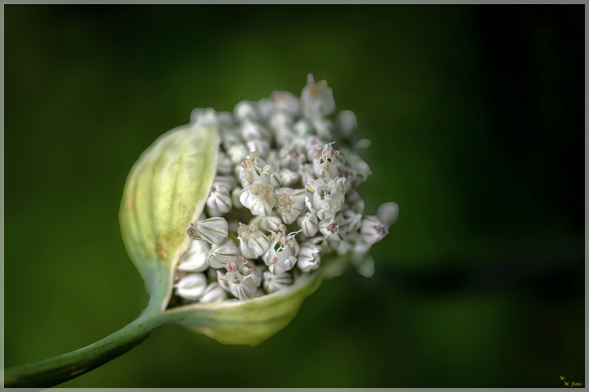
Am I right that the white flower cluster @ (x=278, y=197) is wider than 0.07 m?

no

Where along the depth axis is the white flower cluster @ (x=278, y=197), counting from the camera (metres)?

about 0.081 m

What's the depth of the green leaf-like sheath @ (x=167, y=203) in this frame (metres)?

about 0.085 m

